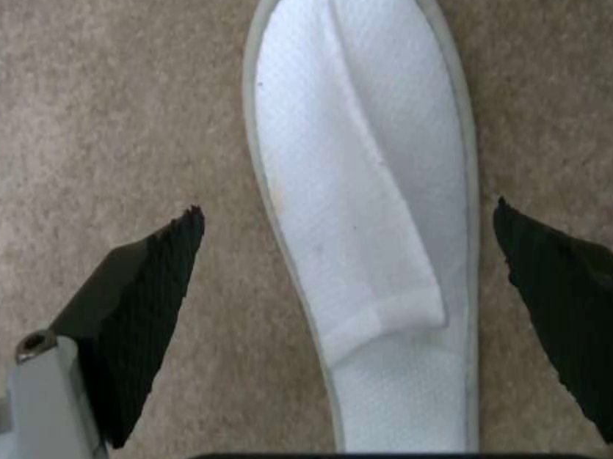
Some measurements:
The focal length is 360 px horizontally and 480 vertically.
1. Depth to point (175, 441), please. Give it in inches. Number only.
11.3
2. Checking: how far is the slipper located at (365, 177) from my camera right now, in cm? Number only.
15.6
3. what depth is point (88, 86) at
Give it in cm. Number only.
23.1
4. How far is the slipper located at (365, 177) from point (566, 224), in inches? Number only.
4.5
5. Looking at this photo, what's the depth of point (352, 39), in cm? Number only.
15.8
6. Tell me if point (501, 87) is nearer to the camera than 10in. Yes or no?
yes
